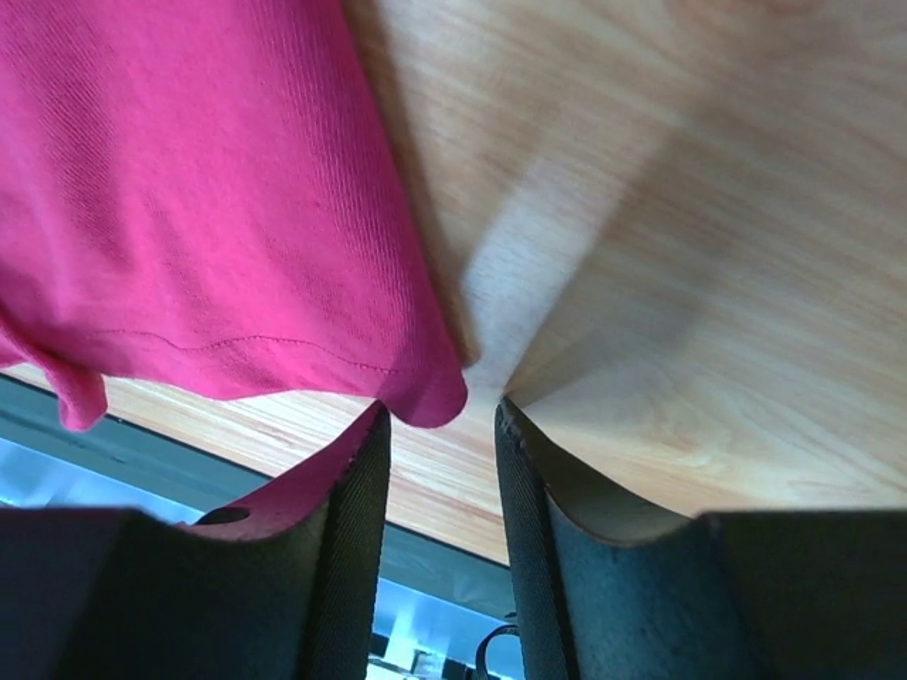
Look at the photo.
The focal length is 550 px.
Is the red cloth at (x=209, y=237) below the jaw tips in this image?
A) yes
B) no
B) no
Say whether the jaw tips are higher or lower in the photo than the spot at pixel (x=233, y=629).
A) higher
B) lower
A) higher
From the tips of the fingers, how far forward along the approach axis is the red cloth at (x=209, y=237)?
0.8 cm
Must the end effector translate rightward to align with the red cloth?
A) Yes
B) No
B) No
